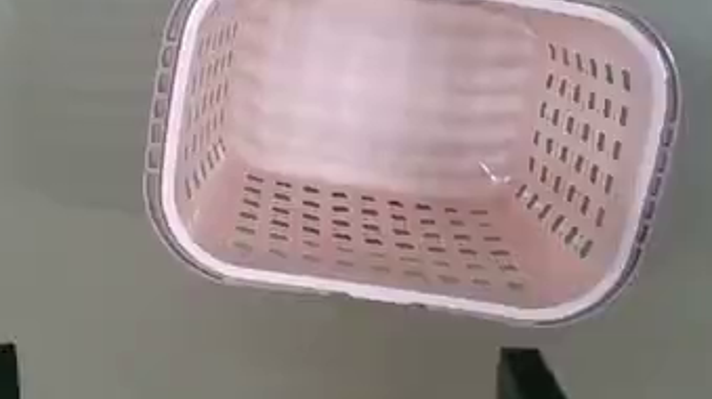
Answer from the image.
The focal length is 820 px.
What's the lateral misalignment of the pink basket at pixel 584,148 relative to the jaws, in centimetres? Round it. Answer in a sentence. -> The side offset from the fingertips to the pink basket at pixel 584,148 works out to 19 centimetres to the right.
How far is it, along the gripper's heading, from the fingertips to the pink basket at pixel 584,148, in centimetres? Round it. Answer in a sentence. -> The approach-axis offset between the TCP and the pink basket at pixel 584,148 is 39 centimetres.
